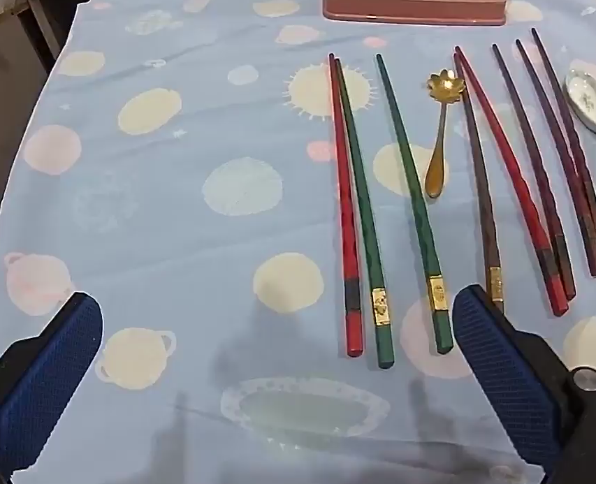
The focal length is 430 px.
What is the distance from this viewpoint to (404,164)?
258mm

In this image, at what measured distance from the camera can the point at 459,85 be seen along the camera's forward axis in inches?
11.26

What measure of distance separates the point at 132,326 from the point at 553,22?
463 mm

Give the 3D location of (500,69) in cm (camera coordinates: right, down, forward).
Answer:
(17.0, -13.5, 30.6)

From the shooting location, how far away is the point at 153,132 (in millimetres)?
289

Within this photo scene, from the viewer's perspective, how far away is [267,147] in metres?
0.28

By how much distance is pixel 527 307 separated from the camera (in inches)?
7.95

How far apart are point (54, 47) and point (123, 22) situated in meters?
0.33

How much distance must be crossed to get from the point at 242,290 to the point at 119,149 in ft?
0.48

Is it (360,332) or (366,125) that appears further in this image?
(366,125)

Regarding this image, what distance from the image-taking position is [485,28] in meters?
0.34

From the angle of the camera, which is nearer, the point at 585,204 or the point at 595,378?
the point at 595,378

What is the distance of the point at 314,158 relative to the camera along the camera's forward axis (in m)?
0.27

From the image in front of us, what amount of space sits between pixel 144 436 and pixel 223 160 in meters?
0.17

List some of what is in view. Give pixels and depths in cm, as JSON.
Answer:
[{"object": "blue cloth", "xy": [203, 146], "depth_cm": 27.8}, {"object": "gold flower spoon", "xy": [441, 132], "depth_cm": 27.3}]

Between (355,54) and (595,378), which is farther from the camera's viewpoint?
(355,54)

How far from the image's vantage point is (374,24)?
35.6 cm

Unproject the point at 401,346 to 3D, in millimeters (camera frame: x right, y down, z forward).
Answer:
(49, 51, 200)
